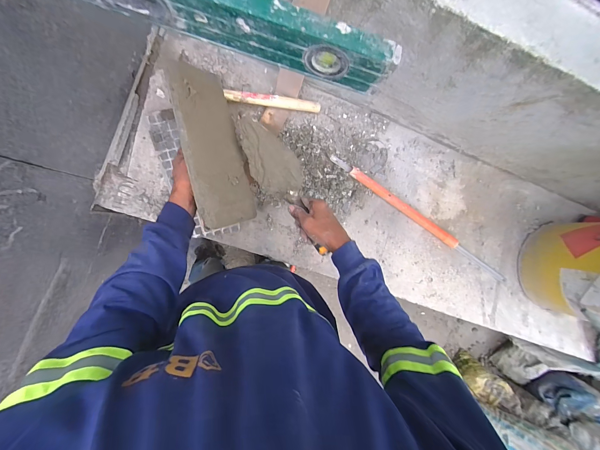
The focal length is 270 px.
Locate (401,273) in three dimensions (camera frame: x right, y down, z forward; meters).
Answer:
(0.289, 0.138, 0.780)

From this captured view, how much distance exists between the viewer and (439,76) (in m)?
0.53

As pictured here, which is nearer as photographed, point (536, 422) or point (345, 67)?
point (345, 67)

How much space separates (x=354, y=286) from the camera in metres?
0.46

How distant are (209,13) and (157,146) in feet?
1.54

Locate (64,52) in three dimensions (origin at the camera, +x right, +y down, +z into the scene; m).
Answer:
(-0.368, -0.269, 0.425)

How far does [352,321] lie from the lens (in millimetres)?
487

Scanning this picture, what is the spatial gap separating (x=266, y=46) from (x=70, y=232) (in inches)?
23.01

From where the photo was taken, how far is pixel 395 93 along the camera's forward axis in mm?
623

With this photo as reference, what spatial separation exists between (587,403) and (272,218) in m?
2.21

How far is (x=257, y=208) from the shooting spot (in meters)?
0.72

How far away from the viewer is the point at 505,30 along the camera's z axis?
16.35 inches

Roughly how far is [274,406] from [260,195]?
55.6 cm

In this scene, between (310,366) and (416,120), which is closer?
(310,366)

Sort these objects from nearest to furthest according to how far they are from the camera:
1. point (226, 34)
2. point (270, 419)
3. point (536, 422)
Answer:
1. point (270, 419)
2. point (226, 34)
3. point (536, 422)

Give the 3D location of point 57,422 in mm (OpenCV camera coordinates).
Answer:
(-175, 143, 197)

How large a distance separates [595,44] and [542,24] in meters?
0.10

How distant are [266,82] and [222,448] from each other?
0.74 metres

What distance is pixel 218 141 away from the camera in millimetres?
559

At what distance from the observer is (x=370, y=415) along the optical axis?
22.6 centimetres

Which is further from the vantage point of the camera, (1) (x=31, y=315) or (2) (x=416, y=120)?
(2) (x=416, y=120)

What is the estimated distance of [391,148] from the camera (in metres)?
0.77

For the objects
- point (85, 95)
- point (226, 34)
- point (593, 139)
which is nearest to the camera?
point (226, 34)
